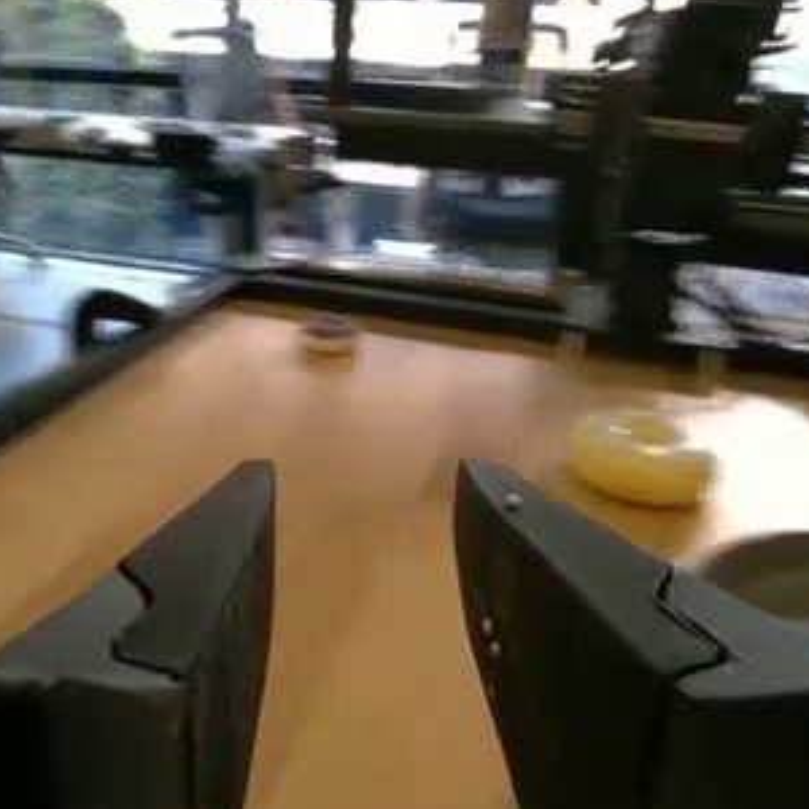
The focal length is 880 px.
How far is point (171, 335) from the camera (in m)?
0.707
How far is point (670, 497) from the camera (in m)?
0.478
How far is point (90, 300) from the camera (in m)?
0.741
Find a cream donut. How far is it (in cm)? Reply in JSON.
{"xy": [637, 459], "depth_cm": 47.9}
